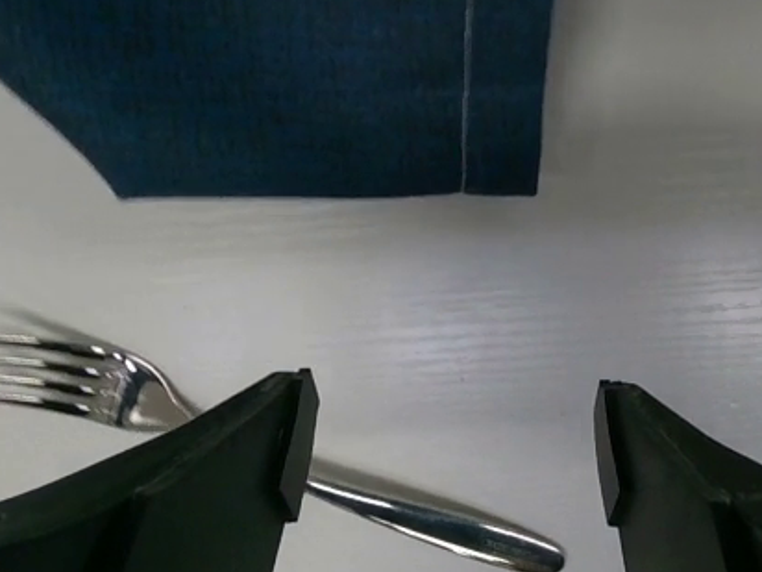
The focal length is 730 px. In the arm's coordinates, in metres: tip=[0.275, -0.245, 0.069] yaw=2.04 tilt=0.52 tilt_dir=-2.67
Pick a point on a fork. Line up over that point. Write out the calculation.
Fork: at (95, 380)
Spot straight below the gripper: (459, 300)
Offset right in the picture ≈ -0.109 m
Offset up in the picture ≈ -0.028 m
Picture right, in the arm's axes = (cos(yaw), sin(yaw)) = (cos(2.04), sin(2.04)) = (-0.452, 0.892)
Picture up, in the arm's axes = (-sin(yaw), cos(yaw)) = (-0.892, -0.452)
Move = offset right * picture right + offset up * picture up = -0.109 * (-0.452, 0.892) + (-0.028) * (-0.892, -0.452) = (0.074, -0.085) m
Target = tip + move = (0.275, -0.245) + (0.074, -0.085) = (0.349, -0.330) m
Length of the move = sqrt(0.074^2 + (-0.085)^2) = 0.113 m
Already lined up (within 0.02 m)? 0.113 >= 0.02, so no
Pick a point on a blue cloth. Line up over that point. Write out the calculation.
Blue cloth: at (263, 28)
Spot straight below the gripper: (459, 300)
Offset right in the picture ≈ -0.039 m
Offset up in the picture ≈ 0.070 m
Picture right, in the arm's axes = (cos(yaw), sin(yaw)) = (cos(2.04), sin(2.04)) = (-0.452, 0.892)
Picture up, in the arm's axes = (-sin(yaw), cos(yaw)) = (-0.892, -0.452)
Move = offset right * picture right + offset up * picture up = -0.039 * (-0.452, 0.892) + 0.070 * (-0.892, -0.452) = (-0.045, -0.066) m
Target = tip + move = (0.275, -0.245) + (-0.045, -0.066) = (0.230, -0.311) m
Length of the move = sqrt((-0.045)^2 + (-0.066)^2) = 0.080 m
Already lined up (within 0.02 m)? 0.080 >= 0.02, so no
